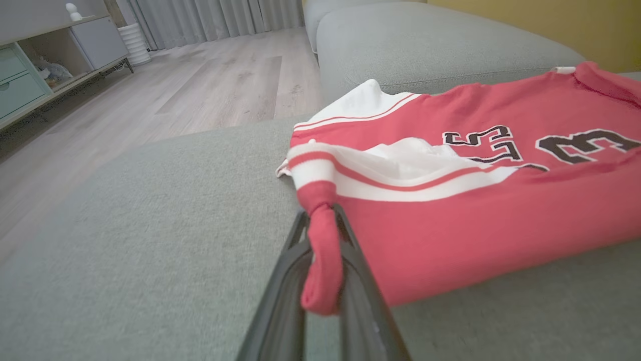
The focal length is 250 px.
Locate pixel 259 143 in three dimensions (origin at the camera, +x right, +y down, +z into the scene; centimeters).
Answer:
(-7.0, -5.4, 28.1)

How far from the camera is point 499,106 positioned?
0.25 meters

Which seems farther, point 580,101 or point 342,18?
point 342,18

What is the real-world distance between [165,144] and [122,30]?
2954mm

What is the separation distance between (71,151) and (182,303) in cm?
158.6

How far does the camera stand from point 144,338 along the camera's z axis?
0.437ft

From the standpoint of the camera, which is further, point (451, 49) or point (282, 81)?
point (282, 81)

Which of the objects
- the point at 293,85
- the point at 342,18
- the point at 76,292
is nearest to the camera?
the point at 76,292

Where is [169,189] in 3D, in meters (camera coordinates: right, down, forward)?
(-0.148, -0.002, 0.237)

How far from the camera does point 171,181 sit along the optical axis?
0.25 m

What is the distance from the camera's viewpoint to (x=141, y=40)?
2449mm

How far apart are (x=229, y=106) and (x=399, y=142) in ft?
4.42

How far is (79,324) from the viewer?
145 mm

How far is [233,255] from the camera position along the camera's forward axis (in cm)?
16.4

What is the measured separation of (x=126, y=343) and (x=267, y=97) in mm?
1424

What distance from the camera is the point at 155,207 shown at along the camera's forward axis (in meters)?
0.22

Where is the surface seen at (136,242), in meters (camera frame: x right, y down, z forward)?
(-0.144, 0.041, 0.189)

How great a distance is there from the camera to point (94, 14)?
2.23 m

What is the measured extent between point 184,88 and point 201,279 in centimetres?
193.2

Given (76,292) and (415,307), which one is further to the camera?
(76,292)

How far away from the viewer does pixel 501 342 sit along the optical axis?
110mm

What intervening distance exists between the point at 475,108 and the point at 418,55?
33.8 cm

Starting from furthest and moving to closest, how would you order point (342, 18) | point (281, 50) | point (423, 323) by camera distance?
point (281, 50) → point (342, 18) → point (423, 323)
